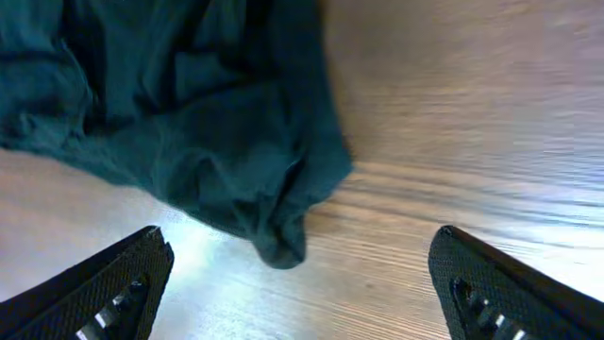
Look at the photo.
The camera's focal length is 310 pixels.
nearer of the spot at (238, 225) and the spot at (457, 27):
the spot at (457, 27)
nearer of the spot at (91, 182) and the spot at (318, 311):
the spot at (318, 311)
nearer of the spot at (349, 274) and the spot at (393, 174):
the spot at (393, 174)
depth reading for the spot at (218, 26):
18 centimetres
the spot at (238, 225) / the spot at (457, 27) distance:
16 centimetres
